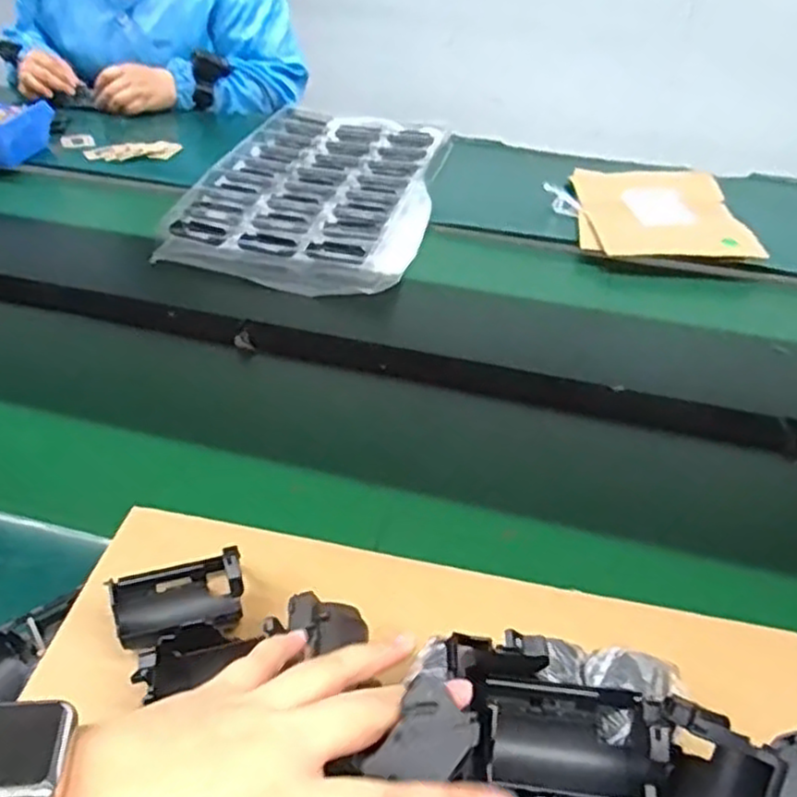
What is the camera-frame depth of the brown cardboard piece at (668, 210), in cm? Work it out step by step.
Edge pixels: (579, 241), (763, 245)
Real size parallel to the image plane ≈ 25.5 cm
Apparent size = √((763 - 579)² + (245 - 241)²) = 184 px
Focal length ≈ 720 px
Depth = focal length × real size / apparent size = 720 × 25.5 / 184 = 99.8 cm
